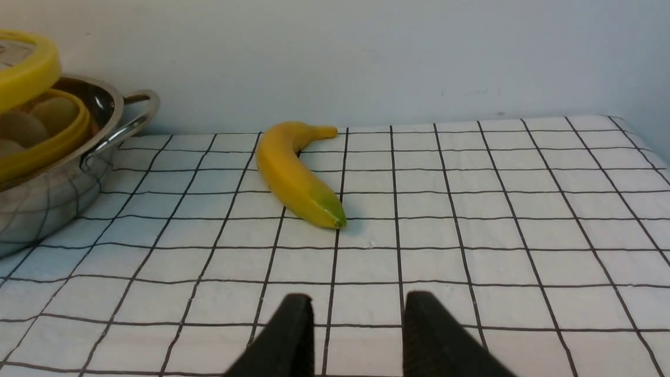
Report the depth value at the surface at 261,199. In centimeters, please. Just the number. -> 47.5
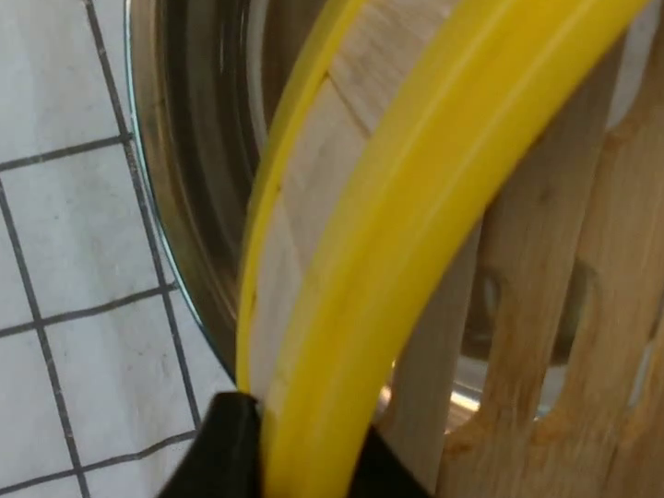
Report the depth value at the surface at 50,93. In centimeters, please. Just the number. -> 24.5
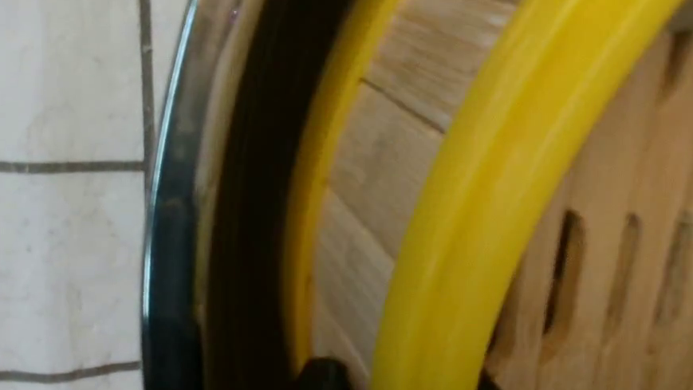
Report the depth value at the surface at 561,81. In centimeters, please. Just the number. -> 6.5
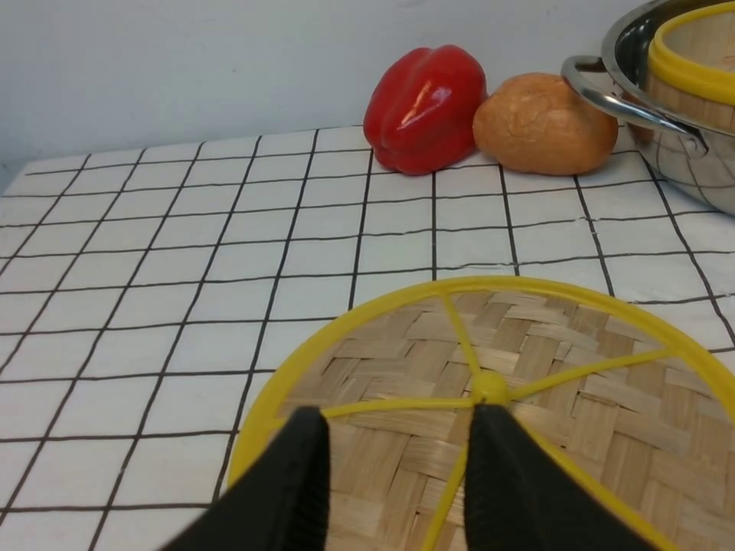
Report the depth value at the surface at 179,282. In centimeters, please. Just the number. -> 41.1
